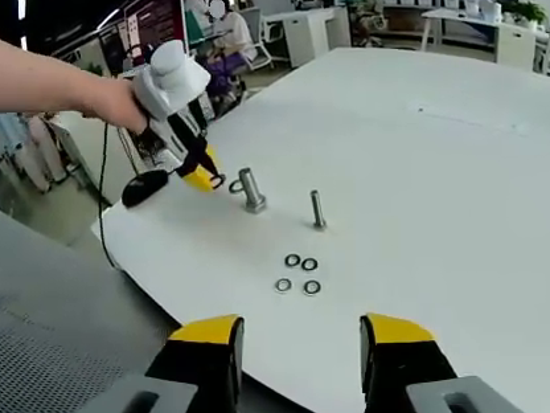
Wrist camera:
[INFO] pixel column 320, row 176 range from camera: 0.436 m.
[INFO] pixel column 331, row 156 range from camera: 0.469 m.
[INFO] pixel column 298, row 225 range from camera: 0.371 m.
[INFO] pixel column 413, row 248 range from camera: 0.297 m.
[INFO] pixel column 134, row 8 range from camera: 0.683 m.
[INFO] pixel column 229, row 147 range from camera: 0.588 m.
